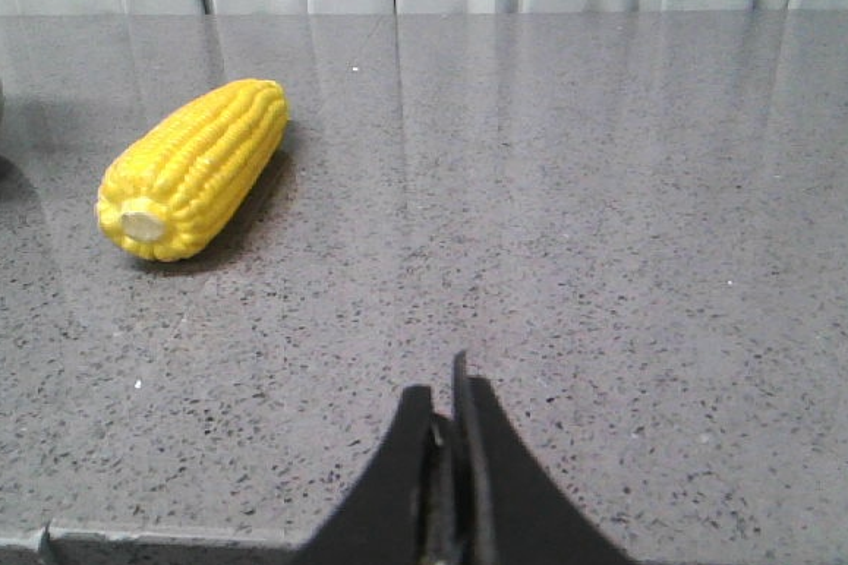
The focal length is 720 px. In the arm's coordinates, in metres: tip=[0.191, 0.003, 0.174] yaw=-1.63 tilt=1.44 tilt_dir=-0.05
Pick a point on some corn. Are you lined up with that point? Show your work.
Corn: at (177, 185)
Going straight down, the gripper lands: below the image
Error right in the image: about -0.108 m
Error up in the image: about 0.176 m
Image right, in the arm's axes = (cos(yaw), sin(yaw)) = (cos(-1.63), sin(-1.63)) = (-0.059, -0.998)
Image up, in the arm's axes = (-sin(yaw), cos(yaw)) = (0.998, -0.059)
Move = error right * image right + error up * image up = -0.108 * (-0.059, -0.998) + 0.176 * (0.998, -0.059) = (0.182, 0.097) m
Goal = tip + move = (0.191, 0.003) + (0.182, 0.097) = (0.373, 0.100) m
Distance to move = sqrt(0.182^2 + 0.097^2) = 0.206 m
Lined up (within 0.02 m)? 0.206 >= 0.02, so no
